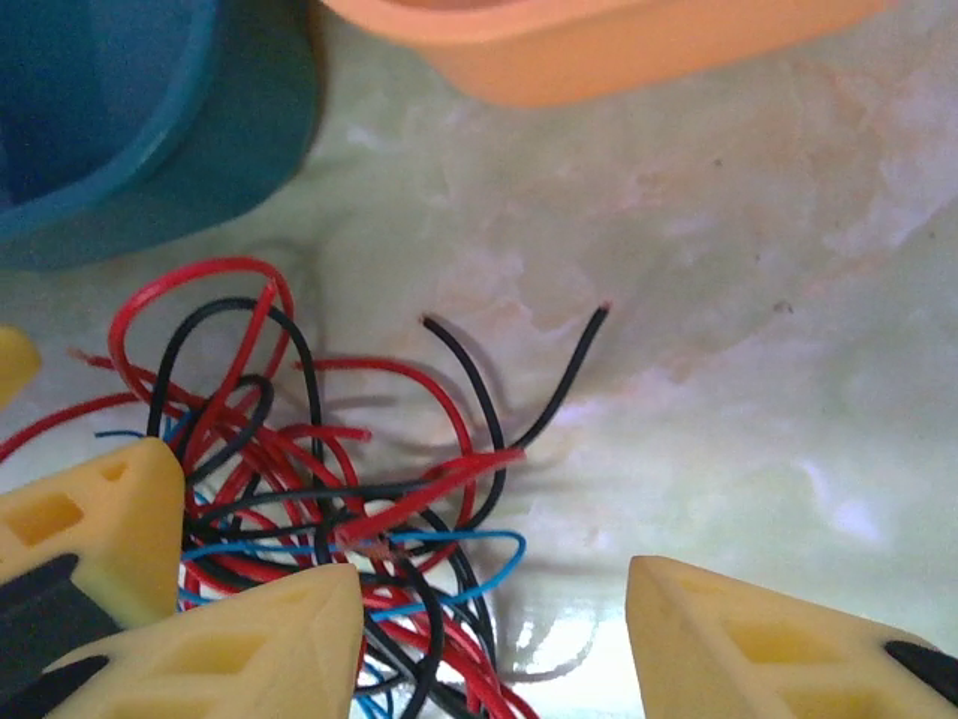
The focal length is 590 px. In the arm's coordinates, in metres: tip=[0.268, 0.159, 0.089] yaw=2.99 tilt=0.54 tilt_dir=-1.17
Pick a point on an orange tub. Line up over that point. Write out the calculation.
Orange tub: pixel (524, 53)
Going straight down, the gripper lands at: (575, 492)
Gap right in the picture ≈ 0.002 m
Gap up in the picture ≈ 0.099 m
Picture right, in the arm's axes = (cos(yaw), sin(yaw)) = (cos(2.99), sin(2.99)) = (-0.989, 0.151)
Picture up, in the arm's axes = (-sin(yaw), cos(yaw)) = (-0.151, -0.989)
Move = gap right · picture right + gap up · picture up = 0.002 · (-0.989, 0.151) + 0.099 · (-0.151, -0.989) = (-0.017, -0.098) m
New position = tip + move = (0.268, 0.159) + (-0.017, -0.098) = (0.251, 0.061) m
Distance to move = √((-0.017)² + (-0.098)²) = 0.099 m
Lined up before moving (within 0.02 m)? 0.099 ≥ 0.02, so no
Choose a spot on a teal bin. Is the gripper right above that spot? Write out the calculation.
Teal bin: pixel (157, 116)
Going straight down, the gripper lands at: (575, 492)
Gap right in the picture ≈ -0.076 m
Gap up in the picture ≈ 0.093 m
Picture right, in the arm's axes = (cos(yaw), sin(yaw)) = (cos(2.99), sin(2.99)) = (-0.989, 0.151)
Picture up, in the arm's axes = (-sin(yaw), cos(yaw)) = (-0.151, -0.989)
Move = gap right · picture right + gap up · picture up = -0.076 · (-0.989, 0.151) + 0.093 · (-0.151, -0.989) = (0.061, -0.103) m
New position = tip + move = (0.268, 0.159) + (0.061, -0.103) = (0.329, 0.056) m
Distance to move = √(0.061² + (-0.103)²) = 0.120 m
Lined up (within 0.02 m)? 0.120 ≥ 0.02, so no
